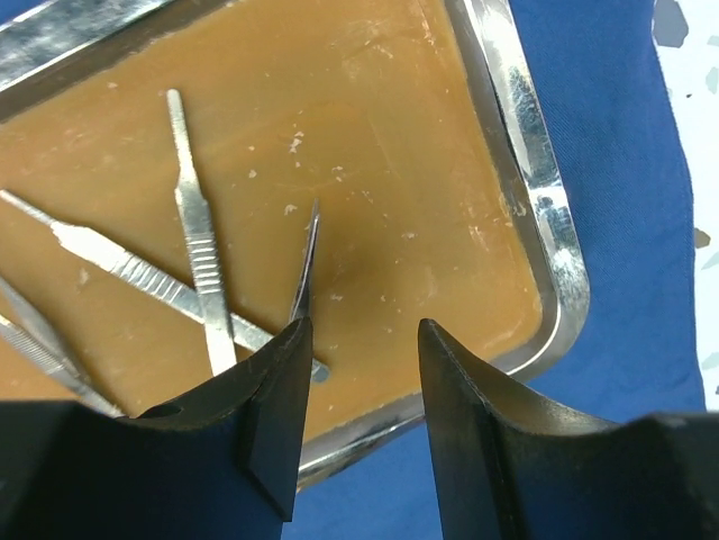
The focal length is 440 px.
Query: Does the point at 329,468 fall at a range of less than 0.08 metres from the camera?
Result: No.
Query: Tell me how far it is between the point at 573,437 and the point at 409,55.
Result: 0.129 metres.
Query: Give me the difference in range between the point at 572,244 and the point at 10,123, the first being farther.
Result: 0.034 metres.
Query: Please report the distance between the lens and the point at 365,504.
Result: 0.211 metres.
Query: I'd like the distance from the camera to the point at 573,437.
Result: 0.043 metres.
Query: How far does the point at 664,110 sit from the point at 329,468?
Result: 0.192 metres.
